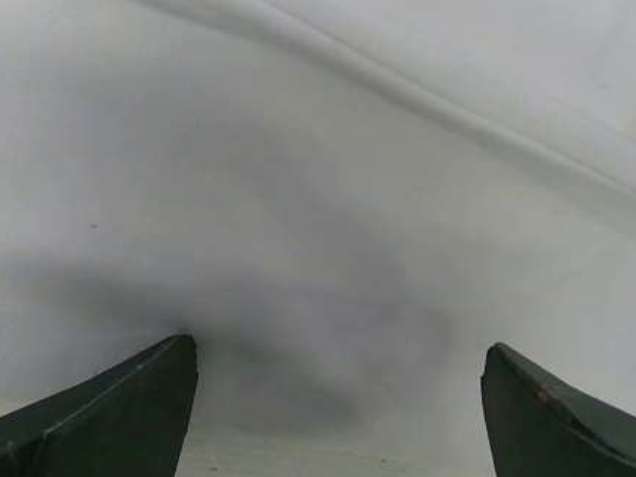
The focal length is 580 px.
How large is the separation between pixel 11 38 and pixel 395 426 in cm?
14.2

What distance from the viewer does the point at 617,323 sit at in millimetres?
187

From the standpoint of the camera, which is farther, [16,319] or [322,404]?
[322,404]

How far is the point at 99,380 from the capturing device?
0.361ft

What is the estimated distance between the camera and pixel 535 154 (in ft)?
0.534

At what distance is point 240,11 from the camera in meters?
0.135

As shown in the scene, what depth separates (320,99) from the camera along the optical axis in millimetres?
144

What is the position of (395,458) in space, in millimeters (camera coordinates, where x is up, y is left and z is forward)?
(-71, -25, 180)

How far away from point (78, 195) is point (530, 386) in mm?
107

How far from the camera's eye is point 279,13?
0.137 m

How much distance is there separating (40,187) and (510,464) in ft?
0.392

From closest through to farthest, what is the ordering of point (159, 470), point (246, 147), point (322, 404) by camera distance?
point (159, 470) → point (246, 147) → point (322, 404)

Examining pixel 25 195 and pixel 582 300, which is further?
pixel 582 300

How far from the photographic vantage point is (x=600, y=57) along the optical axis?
16.0 centimetres

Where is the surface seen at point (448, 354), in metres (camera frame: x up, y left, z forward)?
(-0.036, -0.040, 0.174)

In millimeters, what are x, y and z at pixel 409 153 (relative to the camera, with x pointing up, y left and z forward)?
(22, -24, 154)

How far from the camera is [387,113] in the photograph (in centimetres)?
14.9

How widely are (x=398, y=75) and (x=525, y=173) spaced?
1.87 inches

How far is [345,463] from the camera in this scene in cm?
17.6

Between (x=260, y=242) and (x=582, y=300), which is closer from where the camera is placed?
(x=260, y=242)

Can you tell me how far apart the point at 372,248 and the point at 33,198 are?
0.083 m

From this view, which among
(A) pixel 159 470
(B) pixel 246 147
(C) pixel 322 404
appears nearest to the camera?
(A) pixel 159 470

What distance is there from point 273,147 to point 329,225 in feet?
0.082
